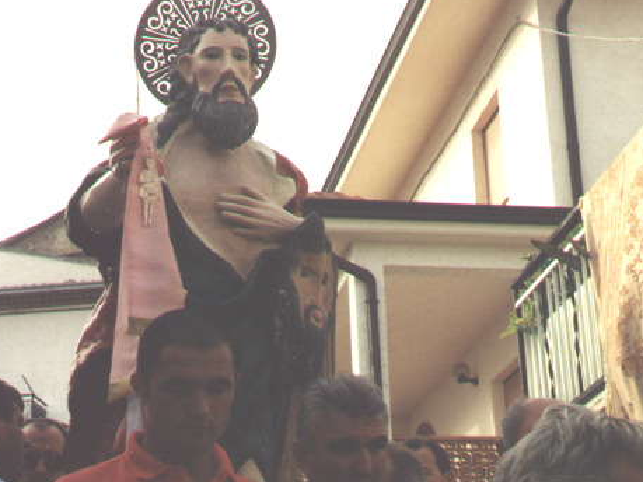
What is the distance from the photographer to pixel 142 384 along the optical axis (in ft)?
12.0

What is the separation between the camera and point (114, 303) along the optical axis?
15.9ft

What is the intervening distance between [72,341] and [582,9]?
18070mm

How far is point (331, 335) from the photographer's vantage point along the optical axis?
16.3 feet

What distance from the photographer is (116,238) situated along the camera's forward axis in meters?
4.89

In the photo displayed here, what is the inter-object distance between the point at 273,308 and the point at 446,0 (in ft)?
38.9

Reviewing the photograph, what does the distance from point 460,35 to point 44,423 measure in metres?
12.4

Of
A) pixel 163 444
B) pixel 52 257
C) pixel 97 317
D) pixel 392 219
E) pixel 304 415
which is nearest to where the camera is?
pixel 163 444

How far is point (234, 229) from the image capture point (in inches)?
197

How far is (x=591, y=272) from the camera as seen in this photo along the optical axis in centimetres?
1022

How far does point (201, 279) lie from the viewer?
16.1ft

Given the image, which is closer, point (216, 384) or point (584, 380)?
point (216, 384)

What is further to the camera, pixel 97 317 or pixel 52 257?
pixel 52 257

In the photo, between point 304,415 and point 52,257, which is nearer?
point 304,415

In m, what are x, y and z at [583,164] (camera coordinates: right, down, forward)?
(2.91, -0.85, 15.00)

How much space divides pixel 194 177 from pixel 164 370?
1.65 m

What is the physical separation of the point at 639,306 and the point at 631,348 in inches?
11.4

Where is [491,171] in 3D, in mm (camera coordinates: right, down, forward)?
(2200, -900, 17516)

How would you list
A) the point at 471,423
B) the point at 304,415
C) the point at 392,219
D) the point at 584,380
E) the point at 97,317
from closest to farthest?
the point at 304,415, the point at 97,317, the point at 584,380, the point at 392,219, the point at 471,423

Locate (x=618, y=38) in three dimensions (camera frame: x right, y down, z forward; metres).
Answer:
(3.49, -2.38, 15.89)

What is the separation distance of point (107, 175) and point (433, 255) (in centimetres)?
911

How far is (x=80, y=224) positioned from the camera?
4.89m

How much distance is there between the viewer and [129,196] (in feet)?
15.3
